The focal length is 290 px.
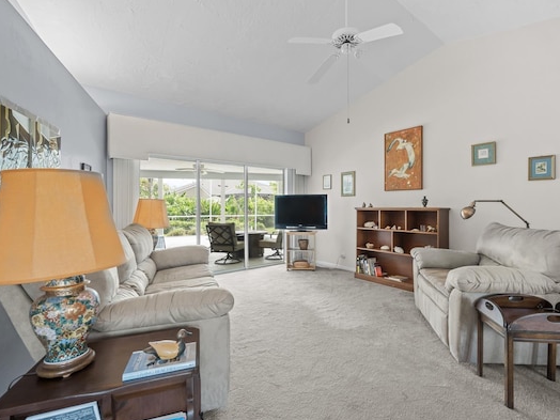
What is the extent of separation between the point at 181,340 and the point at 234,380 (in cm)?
88

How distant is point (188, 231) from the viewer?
489cm

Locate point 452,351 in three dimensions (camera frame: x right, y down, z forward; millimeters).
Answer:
(1328, 1081, 2101)

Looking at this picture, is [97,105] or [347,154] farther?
[347,154]

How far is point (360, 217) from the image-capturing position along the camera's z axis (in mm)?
4690

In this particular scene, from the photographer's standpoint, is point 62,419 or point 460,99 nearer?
point 62,419

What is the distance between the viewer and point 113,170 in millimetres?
4192

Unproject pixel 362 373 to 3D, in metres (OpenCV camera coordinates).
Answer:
(0.59, 1.15, 1.98)

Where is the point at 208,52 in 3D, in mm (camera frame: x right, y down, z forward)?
(-829, -1872, 3488)

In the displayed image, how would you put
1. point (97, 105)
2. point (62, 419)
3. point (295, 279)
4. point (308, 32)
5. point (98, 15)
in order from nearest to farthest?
point (62, 419) < point (98, 15) < point (308, 32) < point (97, 105) < point (295, 279)

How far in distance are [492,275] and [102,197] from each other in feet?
7.71

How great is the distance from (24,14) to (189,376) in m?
3.37

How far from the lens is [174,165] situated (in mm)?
4725

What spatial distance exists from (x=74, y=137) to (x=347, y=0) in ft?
10.1

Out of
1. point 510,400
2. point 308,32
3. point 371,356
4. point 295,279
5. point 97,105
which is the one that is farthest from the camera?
point 295,279

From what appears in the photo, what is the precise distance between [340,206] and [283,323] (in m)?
2.93

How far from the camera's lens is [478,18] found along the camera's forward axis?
3020mm

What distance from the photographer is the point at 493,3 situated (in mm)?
2738

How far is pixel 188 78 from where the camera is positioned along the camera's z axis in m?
3.96

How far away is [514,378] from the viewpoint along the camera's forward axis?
183 cm

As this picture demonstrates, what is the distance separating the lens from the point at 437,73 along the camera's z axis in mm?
3814

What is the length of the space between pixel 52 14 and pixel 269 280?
12.7ft

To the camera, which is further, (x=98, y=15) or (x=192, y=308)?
(x=98, y=15)
